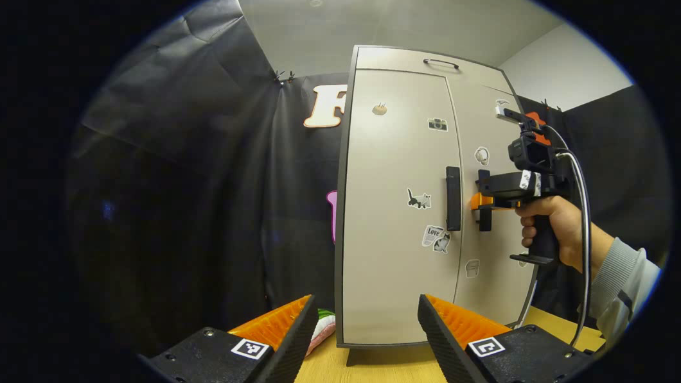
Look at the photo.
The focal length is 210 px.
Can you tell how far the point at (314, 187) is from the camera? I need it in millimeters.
861 millimeters

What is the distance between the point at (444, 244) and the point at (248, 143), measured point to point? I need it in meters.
0.805 meters

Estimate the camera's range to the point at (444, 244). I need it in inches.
14.5 inches

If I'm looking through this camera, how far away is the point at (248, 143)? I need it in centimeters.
77.8 centimeters

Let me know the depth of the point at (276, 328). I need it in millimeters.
86 millimeters

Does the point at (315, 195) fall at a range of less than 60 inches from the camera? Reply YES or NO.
YES

